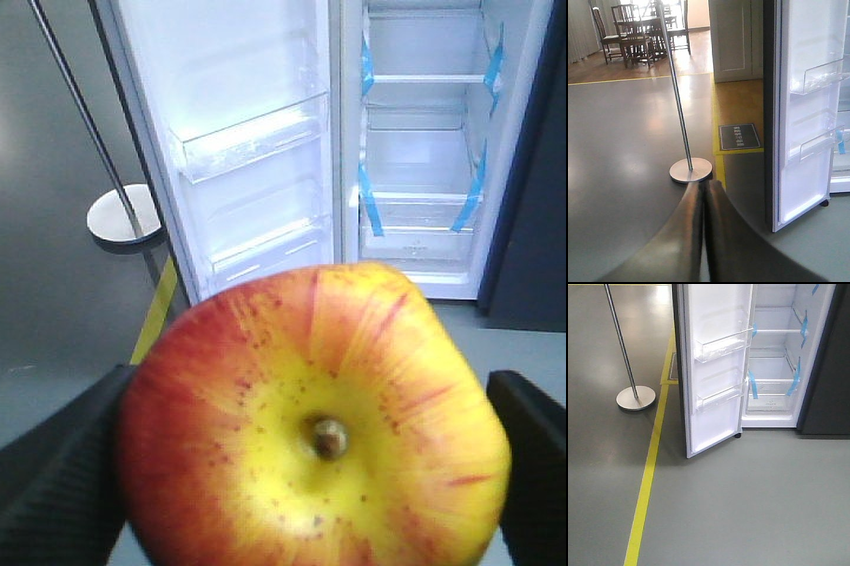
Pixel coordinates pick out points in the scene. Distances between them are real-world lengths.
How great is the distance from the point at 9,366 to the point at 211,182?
900 millimetres

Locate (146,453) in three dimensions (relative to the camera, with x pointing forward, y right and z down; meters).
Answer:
(0.098, -0.022, 0.028)

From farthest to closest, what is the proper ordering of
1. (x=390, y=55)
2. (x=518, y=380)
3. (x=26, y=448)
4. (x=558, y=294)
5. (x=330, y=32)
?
1. (x=390, y=55)
2. (x=558, y=294)
3. (x=330, y=32)
4. (x=518, y=380)
5. (x=26, y=448)

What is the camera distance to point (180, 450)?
9.7cm

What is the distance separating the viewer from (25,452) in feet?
0.290

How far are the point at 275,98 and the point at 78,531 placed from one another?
0.980 meters

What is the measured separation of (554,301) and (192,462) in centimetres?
147.6

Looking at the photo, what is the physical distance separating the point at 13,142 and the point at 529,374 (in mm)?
2032

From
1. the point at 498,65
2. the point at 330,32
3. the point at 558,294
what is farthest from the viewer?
the point at 558,294

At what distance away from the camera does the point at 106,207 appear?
1948mm

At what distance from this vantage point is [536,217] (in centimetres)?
121.3

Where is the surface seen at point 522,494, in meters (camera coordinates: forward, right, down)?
(0.098, 0.040, 0.036)

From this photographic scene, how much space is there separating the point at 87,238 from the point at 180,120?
1.074 meters

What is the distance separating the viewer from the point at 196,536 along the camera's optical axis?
93mm

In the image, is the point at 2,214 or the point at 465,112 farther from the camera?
the point at 2,214

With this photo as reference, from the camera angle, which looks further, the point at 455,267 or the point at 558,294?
the point at 455,267

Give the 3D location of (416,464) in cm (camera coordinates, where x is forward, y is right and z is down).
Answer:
(9.2, 2.1, 2.9)

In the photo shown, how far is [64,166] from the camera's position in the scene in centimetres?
217.6

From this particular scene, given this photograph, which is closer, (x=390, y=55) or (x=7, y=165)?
(x=390, y=55)

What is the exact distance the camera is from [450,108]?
160.5 cm

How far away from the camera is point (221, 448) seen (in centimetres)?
9.7

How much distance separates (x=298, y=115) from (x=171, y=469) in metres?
0.976

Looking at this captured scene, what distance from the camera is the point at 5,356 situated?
1616mm
